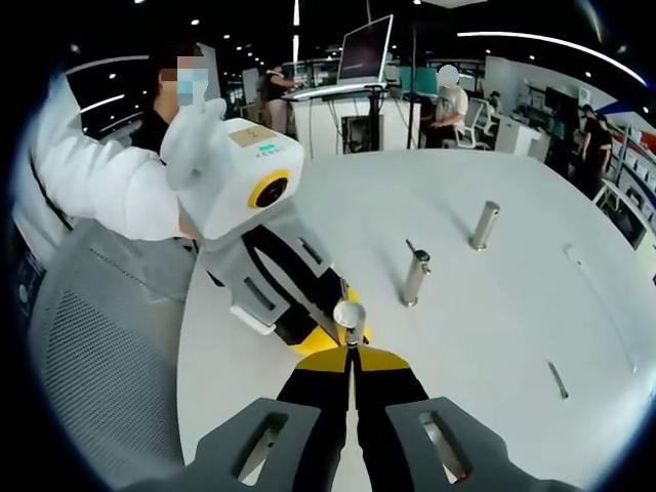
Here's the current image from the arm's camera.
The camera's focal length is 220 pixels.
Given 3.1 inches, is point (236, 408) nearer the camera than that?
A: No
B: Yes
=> A: No
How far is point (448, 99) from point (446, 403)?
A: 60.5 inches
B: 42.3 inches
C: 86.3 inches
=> C: 86.3 inches
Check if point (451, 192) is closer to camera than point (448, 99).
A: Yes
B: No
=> A: Yes
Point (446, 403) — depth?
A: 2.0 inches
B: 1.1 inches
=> A: 2.0 inches
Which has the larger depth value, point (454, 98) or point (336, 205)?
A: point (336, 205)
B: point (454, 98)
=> B: point (454, 98)
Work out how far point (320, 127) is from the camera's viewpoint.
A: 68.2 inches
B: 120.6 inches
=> A: 68.2 inches
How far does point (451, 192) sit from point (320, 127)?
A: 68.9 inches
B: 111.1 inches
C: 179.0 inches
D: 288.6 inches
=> A: 68.9 inches
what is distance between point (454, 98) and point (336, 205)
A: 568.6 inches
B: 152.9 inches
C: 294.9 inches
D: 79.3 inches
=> D: 79.3 inches
